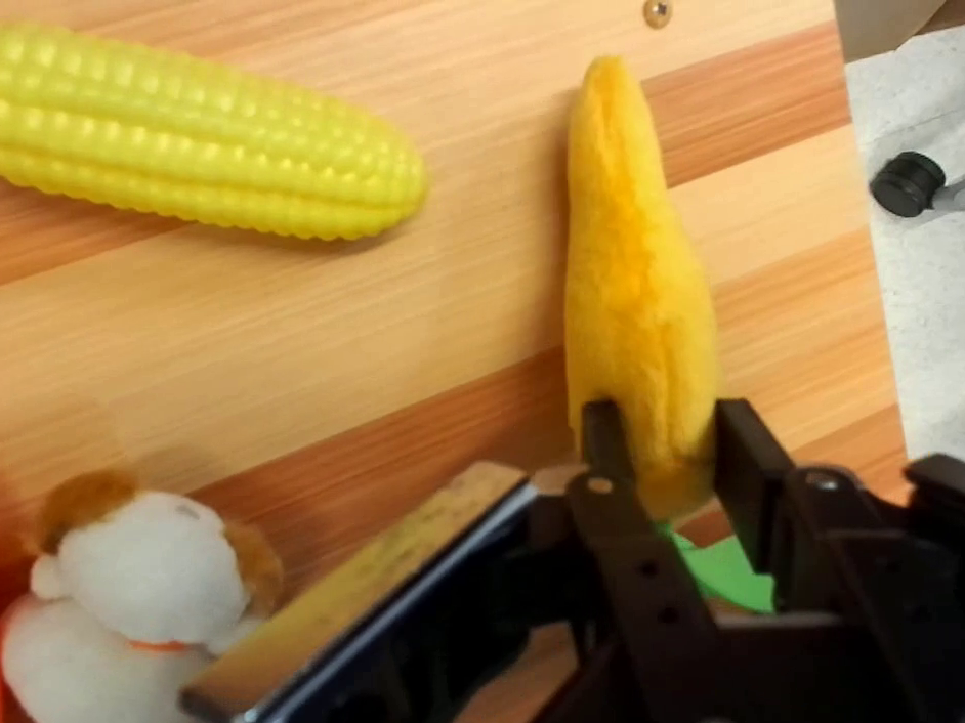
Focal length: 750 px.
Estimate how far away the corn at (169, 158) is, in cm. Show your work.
Physical size ≈ 3.1 cm
Endpoints: (158, 214), (191, 57)
Size in pixels = √((191 − 158)² + (214 − 57)²) = 160 px
Depth = focal length × physical size / size in pixels = 750 × 3.1 / 160 = 14.5 cm
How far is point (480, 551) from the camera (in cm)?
11.3
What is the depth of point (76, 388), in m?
0.171
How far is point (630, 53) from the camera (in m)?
0.191
